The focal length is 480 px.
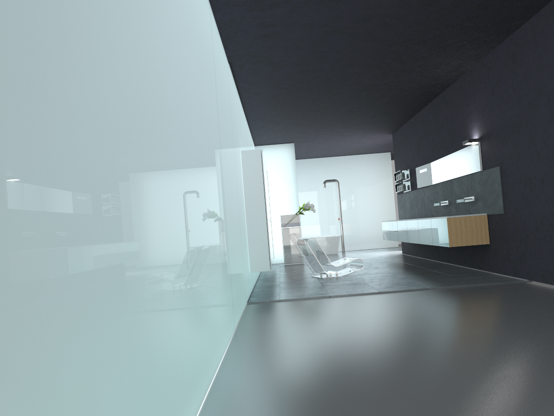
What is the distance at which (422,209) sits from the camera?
493 inches

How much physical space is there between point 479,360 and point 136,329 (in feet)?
9.25

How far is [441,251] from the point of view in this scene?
449 inches

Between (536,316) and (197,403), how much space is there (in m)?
3.78

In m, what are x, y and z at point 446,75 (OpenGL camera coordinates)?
(3.24, 2.75, -9.20)

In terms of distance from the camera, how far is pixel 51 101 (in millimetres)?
1339

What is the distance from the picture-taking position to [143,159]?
2.23 metres

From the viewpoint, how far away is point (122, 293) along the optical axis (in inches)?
70.7

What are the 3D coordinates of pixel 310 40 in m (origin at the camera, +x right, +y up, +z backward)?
(0.48, 2.58, -6.94)

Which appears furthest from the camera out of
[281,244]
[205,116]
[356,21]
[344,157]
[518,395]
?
[344,157]

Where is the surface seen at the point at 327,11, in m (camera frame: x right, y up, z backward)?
(0.63, 2.61, -6.05)

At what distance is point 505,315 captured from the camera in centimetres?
518

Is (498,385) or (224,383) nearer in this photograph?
(498,385)

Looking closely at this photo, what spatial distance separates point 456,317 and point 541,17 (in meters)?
4.33

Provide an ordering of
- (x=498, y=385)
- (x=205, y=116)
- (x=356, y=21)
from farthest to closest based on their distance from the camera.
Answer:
(x=356, y=21)
(x=205, y=116)
(x=498, y=385)

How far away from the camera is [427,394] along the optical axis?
3058 millimetres

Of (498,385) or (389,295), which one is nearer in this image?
(498,385)

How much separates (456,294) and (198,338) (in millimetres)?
4662

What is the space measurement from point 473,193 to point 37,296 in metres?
9.15

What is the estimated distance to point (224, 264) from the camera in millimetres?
5017

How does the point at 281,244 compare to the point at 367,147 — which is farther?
the point at 367,147

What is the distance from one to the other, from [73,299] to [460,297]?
6085 mm

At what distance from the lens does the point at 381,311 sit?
5994 millimetres
